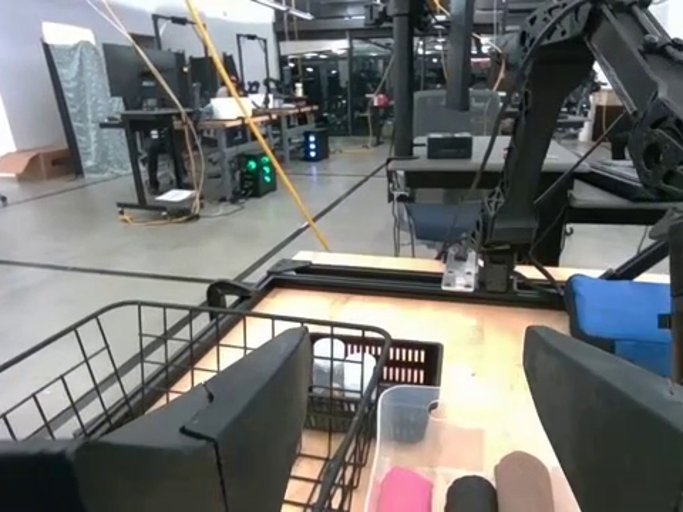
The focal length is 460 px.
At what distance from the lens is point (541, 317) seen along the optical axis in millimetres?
648

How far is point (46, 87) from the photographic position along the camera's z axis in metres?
5.269

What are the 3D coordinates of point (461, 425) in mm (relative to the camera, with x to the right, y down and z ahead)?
(115, 163, 431)

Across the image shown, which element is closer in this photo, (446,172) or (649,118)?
(649,118)

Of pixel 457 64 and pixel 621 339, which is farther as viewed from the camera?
pixel 457 64

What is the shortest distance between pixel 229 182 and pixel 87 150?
1.815 m

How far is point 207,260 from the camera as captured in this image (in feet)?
10.603

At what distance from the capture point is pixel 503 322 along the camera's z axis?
64.2 centimetres

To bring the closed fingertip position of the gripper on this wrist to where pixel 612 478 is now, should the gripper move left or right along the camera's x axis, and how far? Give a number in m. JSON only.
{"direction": "right", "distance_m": 0.025}

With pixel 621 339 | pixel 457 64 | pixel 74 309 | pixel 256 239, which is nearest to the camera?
pixel 621 339

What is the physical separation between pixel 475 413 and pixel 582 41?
0.386 meters

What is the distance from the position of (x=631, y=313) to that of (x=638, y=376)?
544mm

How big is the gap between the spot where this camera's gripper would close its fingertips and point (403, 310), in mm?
590

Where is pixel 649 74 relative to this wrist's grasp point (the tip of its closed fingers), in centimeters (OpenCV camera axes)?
(19.7, -14.7, 19.7)

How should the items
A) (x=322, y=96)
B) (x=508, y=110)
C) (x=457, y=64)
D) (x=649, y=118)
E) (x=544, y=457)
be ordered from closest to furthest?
(x=649, y=118), (x=544, y=457), (x=508, y=110), (x=457, y=64), (x=322, y=96)

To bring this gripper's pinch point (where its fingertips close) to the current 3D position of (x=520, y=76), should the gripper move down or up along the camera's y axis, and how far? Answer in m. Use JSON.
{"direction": "up", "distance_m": 0.222}

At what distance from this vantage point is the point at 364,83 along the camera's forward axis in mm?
5561

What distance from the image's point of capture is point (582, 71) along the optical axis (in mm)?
478

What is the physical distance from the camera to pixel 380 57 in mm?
5452

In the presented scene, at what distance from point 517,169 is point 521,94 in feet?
0.328

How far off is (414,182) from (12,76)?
550.8cm

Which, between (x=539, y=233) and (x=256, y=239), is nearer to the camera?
(x=539, y=233)

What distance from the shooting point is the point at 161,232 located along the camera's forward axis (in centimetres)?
384.8

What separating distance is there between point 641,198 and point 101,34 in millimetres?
5950

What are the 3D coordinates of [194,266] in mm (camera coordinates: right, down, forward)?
(-968, 72, 3129)

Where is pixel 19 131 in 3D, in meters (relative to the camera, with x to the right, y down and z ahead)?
(-3.412, -1.322, 5.134)

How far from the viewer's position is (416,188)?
116.3cm
